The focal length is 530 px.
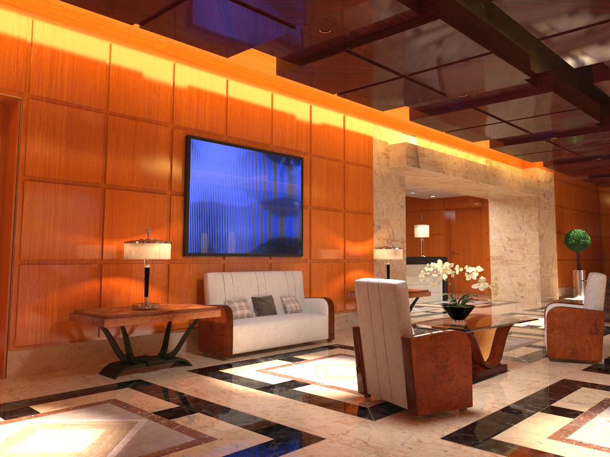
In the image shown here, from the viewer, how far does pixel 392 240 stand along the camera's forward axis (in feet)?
31.1

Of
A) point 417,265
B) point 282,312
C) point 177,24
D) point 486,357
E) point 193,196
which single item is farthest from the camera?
point 417,265

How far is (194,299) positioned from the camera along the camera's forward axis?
249 inches

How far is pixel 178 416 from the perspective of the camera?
3736mm

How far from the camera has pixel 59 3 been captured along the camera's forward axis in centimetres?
540

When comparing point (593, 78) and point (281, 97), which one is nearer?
point (593, 78)

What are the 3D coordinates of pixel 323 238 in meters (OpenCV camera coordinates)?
(0.29, 0.47, 8.07)

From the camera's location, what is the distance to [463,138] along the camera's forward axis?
9.56m

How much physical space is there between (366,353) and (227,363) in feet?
6.63

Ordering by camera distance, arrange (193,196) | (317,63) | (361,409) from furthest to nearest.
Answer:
1. (193,196)
2. (317,63)
3. (361,409)

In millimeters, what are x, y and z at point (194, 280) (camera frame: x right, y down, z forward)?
(-1326, 879, 6334)

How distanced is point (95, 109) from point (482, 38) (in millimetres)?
4113

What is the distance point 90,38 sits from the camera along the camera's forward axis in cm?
558

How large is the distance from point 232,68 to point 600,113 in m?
8.32

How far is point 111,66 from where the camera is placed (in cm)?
573

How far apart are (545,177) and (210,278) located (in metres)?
11.2

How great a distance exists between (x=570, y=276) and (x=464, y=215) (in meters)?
3.67

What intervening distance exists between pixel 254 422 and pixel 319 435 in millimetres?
517

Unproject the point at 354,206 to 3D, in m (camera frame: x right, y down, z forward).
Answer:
(0.82, -0.02, 8.66)

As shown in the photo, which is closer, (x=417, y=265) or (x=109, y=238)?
(x=109, y=238)

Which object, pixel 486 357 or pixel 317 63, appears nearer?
pixel 486 357

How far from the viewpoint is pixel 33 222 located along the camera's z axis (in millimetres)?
5055

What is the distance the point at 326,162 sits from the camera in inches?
324
